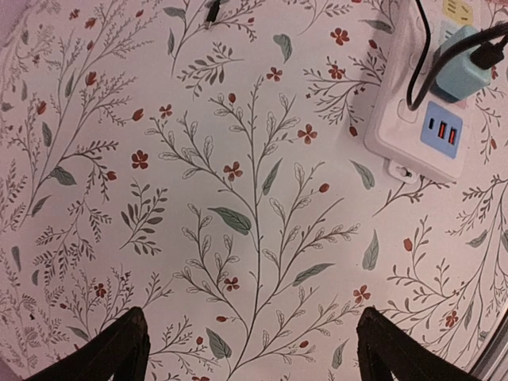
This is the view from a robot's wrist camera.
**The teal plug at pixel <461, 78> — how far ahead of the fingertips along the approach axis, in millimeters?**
approx. 80 millimeters

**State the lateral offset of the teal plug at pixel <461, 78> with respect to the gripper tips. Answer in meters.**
right 0.130 meters

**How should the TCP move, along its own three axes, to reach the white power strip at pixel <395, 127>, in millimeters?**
right 97 millimeters, up 55 millimeters, forward 103 millimeters

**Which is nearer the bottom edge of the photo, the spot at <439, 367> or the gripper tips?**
the spot at <439, 367>

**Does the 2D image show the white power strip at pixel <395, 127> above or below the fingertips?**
above

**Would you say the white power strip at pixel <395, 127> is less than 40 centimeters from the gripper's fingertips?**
yep

